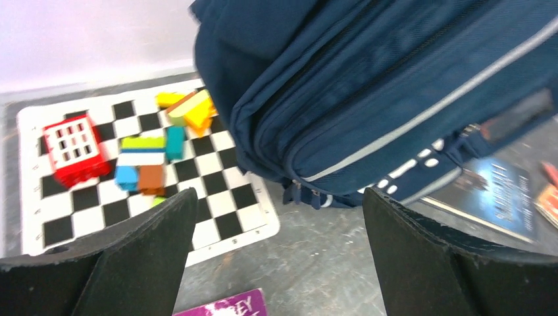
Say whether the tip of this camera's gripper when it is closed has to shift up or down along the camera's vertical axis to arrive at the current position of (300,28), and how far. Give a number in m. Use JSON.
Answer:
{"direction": "up", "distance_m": 0.087}

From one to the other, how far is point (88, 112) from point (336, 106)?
48.0 centimetres

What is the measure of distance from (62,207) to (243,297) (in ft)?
0.95

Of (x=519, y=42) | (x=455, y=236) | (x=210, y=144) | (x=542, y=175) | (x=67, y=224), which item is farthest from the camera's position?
(x=542, y=175)

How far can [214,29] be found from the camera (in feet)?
0.54

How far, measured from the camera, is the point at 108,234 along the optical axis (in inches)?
3.46

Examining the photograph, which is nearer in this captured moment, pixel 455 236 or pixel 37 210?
pixel 455 236

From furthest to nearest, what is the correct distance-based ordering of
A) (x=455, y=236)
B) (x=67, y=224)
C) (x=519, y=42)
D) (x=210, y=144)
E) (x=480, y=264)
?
(x=210, y=144)
(x=67, y=224)
(x=519, y=42)
(x=455, y=236)
(x=480, y=264)

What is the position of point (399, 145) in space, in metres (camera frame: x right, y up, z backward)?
(0.097, 0.012, -0.238)

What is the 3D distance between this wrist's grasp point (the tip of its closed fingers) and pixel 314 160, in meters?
0.07

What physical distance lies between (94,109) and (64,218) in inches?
7.65

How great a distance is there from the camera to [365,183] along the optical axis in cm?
27.6

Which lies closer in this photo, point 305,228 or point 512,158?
point 305,228

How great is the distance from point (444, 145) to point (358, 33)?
24.9 centimetres

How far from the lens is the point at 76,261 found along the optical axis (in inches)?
2.47

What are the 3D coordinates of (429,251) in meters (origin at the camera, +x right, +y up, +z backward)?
(0.042, -0.027, -0.081)

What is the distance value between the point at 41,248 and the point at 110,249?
42.1cm

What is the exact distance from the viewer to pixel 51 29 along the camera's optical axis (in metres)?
0.43

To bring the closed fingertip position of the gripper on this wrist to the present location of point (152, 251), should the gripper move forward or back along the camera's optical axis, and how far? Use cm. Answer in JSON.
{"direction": "back", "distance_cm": 5.1}

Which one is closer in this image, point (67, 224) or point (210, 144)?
point (67, 224)

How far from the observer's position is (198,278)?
0.39 m

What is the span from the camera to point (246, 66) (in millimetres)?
179

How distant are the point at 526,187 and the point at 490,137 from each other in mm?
333

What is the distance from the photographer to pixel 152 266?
0.324ft

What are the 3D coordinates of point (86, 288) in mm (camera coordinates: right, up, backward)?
(-46, -30, -66)

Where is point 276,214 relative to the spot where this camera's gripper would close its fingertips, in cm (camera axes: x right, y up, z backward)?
(-0.9, -7.1, -30.5)

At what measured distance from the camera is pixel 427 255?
8.2 cm
